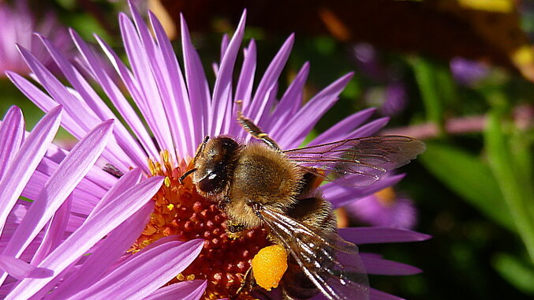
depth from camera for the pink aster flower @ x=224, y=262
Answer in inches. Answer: 2.7 inches
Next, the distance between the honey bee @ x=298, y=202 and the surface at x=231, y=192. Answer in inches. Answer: 0.2 inches
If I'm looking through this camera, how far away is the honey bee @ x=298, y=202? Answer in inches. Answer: 2.7 inches
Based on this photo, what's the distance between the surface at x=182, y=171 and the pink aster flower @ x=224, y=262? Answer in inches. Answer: 0.3 inches
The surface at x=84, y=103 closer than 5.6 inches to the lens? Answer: Yes
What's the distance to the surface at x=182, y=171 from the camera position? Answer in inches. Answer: 2.8 inches
